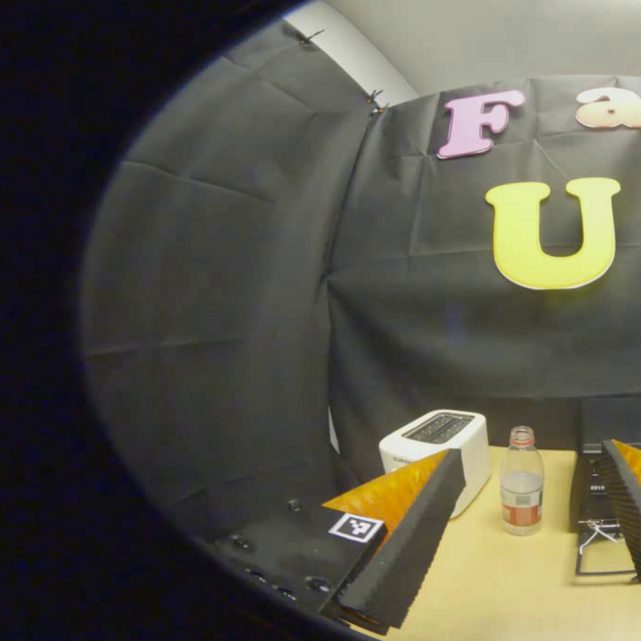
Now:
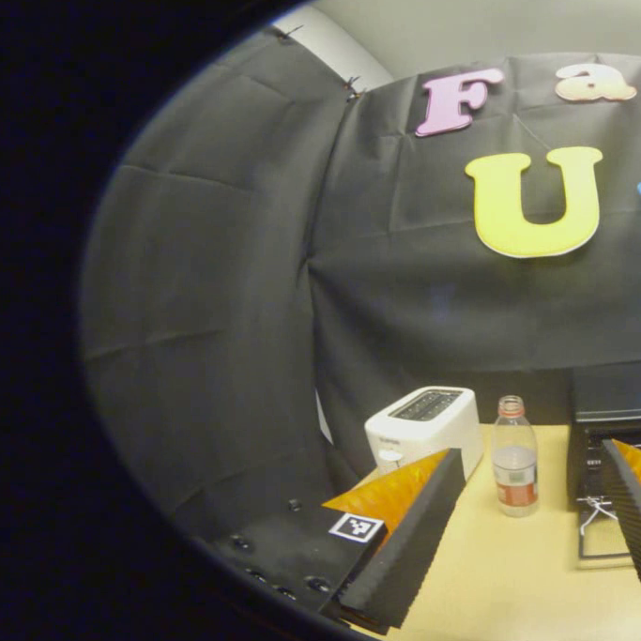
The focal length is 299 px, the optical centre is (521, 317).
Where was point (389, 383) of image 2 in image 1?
[402, 404]
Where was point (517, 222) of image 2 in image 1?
[535, 254]
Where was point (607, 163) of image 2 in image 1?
[625, 195]
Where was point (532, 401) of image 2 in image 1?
[541, 430]
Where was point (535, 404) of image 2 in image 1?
[544, 433]
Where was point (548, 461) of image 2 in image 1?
[553, 484]
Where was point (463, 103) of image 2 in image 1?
[484, 126]
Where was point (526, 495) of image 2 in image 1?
[530, 516]
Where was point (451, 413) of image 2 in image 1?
[463, 437]
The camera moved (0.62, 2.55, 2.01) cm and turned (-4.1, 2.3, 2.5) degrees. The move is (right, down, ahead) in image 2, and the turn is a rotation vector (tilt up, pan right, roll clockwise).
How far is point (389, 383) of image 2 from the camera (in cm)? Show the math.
Match in image 1: (402, 404)
Lens distortion: too large to triangulate
Depth ≈ 76.3 cm
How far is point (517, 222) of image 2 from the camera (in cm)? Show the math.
Match in image 1: (535, 254)
Lens distortion: too large to triangulate
Depth ≈ 68.3 cm
